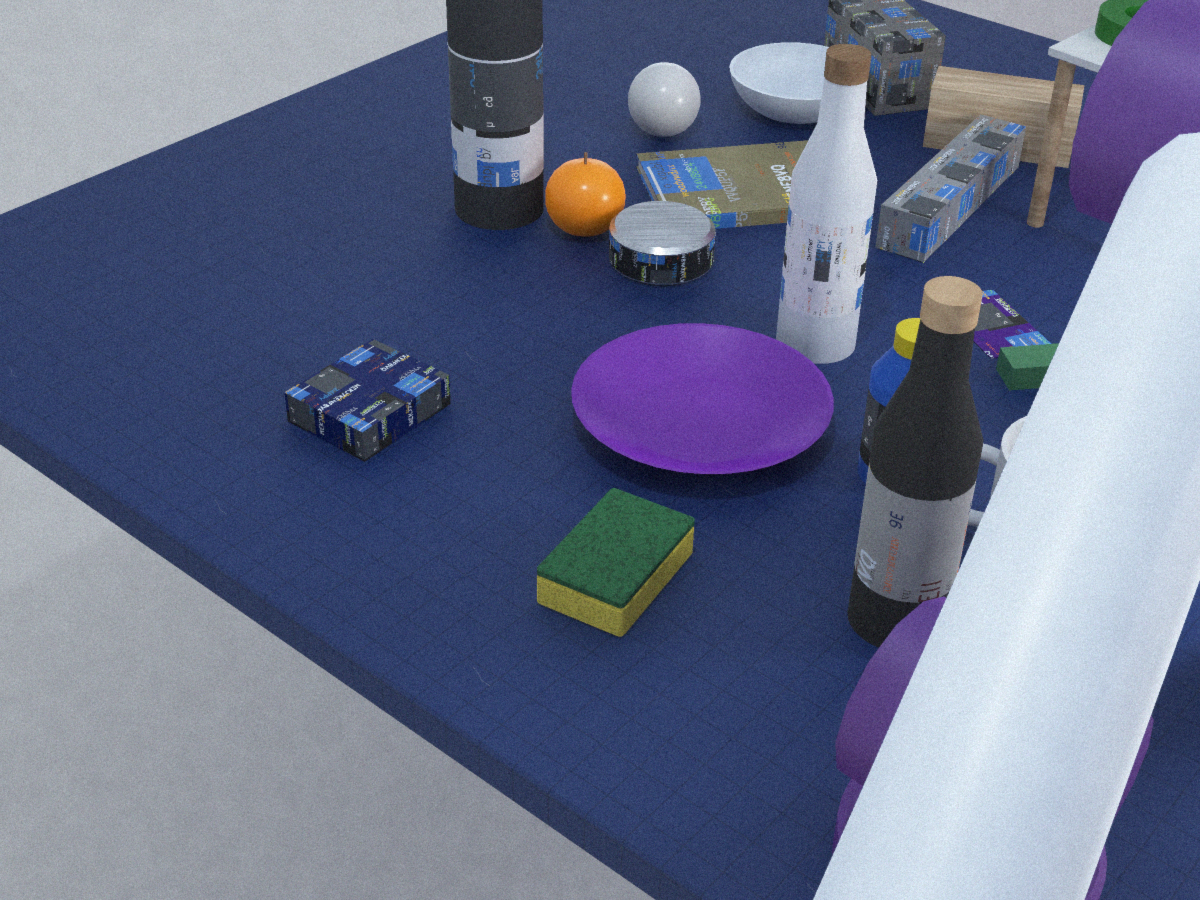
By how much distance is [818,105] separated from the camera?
1.476 metres

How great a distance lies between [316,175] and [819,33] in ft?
1.922

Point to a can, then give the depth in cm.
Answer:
(661, 243), 126.9 cm

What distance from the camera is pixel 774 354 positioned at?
117.2 cm

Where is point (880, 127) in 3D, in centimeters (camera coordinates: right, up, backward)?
(26.4, 30.3, -152.0)

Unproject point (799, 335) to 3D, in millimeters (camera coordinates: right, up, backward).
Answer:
(147, 84, -1191)

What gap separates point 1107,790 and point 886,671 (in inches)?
9.22

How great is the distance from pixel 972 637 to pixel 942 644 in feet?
0.044

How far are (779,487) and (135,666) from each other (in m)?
1.243

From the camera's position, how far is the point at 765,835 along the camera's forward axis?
2.772 feet

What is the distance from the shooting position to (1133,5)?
130.4 cm

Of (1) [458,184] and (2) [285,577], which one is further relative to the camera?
(1) [458,184]

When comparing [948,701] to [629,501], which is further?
[629,501]

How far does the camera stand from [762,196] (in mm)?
1378

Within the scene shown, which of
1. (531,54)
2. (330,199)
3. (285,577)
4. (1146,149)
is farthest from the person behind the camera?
(330,199)

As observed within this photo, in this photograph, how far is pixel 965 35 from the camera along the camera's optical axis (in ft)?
5.577

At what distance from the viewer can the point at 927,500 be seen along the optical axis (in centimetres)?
88.7

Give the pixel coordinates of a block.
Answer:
[998, 102]

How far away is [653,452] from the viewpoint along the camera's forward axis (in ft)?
3.609
